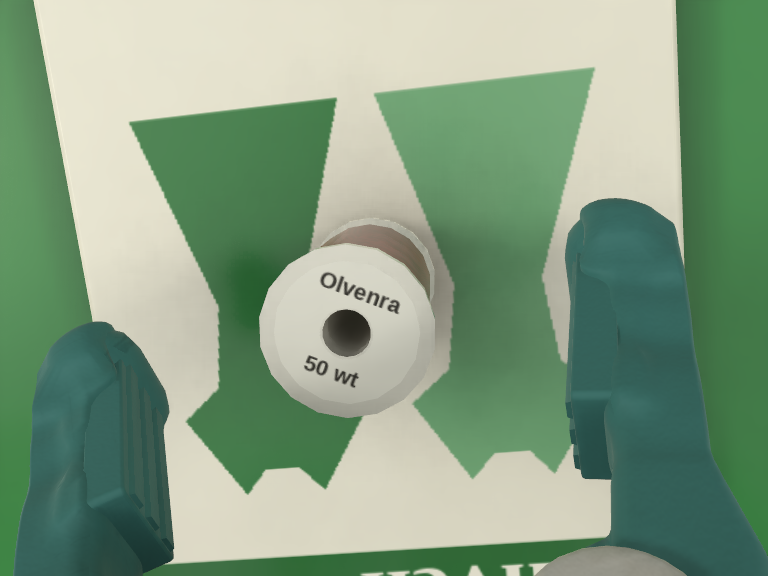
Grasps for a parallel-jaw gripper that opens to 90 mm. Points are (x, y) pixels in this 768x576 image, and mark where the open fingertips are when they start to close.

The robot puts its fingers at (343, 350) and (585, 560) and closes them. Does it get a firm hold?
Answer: No

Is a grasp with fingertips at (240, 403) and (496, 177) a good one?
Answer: Yes

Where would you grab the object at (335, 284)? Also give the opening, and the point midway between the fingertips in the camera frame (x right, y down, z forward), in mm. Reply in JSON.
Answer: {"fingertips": [[248, 240], [477, 351]], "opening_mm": 52, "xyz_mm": [-4, 2, 144]}

